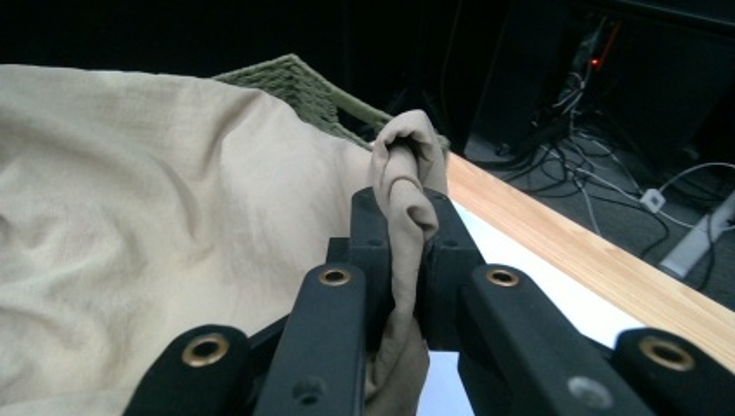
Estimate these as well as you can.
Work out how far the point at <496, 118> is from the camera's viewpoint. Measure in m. 1.56
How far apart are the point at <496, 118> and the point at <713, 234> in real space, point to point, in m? 0.83
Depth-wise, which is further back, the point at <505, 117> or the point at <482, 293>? point at <505, 117>
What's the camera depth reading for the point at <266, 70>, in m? 0.46
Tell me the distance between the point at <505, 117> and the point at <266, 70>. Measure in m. 1.30
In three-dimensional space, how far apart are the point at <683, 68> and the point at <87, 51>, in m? 1.70
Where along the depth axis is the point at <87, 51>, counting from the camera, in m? 0.76
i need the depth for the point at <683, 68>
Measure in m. 1.24
